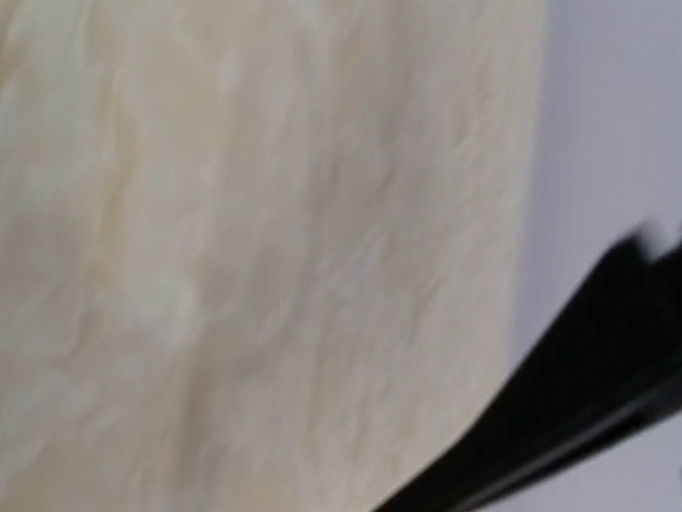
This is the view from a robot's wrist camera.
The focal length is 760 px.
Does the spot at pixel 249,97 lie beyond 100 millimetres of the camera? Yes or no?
Yes.
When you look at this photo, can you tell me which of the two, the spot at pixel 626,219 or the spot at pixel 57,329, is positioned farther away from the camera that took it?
The spot at pixel 626,219.
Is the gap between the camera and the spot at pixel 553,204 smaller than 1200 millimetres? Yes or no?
Yes.
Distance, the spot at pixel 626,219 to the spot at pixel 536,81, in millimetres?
142 millimetres.
